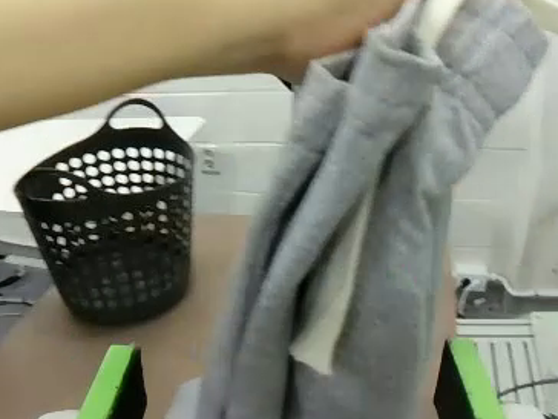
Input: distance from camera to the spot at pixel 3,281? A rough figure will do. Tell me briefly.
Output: Its depth is about 228 centimeters.
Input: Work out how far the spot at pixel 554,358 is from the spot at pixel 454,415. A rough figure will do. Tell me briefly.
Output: 78 centimeters or so.
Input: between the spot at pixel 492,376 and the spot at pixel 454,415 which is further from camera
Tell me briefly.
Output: The spot at pixel 492,376, by depth.
